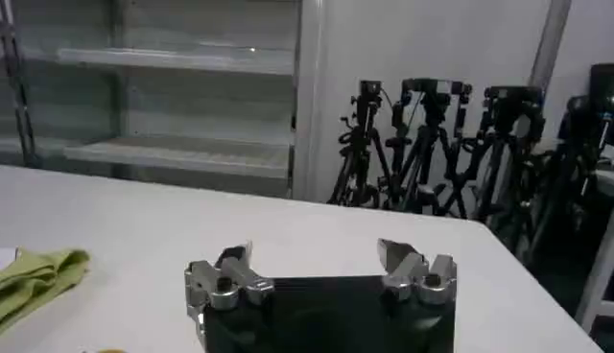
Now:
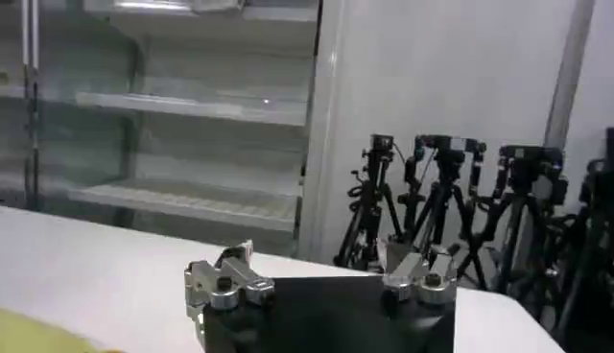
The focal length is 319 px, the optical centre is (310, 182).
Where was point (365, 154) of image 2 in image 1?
[353, 101]
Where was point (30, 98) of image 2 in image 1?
[10, 56]
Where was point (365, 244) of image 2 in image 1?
[355, 187]
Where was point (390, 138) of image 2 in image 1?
[378, 83]
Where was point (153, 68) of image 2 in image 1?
[132, 19]
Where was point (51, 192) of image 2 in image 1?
[47, 153]
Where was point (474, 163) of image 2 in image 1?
[459, 105]
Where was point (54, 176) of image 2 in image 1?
[48, 138]
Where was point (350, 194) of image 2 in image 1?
[341, 140]
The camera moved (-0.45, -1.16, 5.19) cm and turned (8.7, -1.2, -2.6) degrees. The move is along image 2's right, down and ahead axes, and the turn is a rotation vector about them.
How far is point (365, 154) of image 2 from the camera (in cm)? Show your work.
Same point in image 1: (353, 101)
Lens distortion: small
Corrected for the turn = (353, 101) rotated by (-8.7, 1.2, 2.6) degrees = (361, 153)
Disparity in x = 361 − 365 = -4 px, too small to triangulate
Estimated depth ≈ 122.9 cm
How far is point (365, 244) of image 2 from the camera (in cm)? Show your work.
Same point in image 1: (355, 187)
Lens distortion: small
Corrected for the turn = (355, 187) rotated by (-8.7, 1.2, 2.6) degrees = (361, 238)
Disparity in y = 238 − 244 = -6 px, too small to triangulate
Estimated depth ≈ 112.0 cm
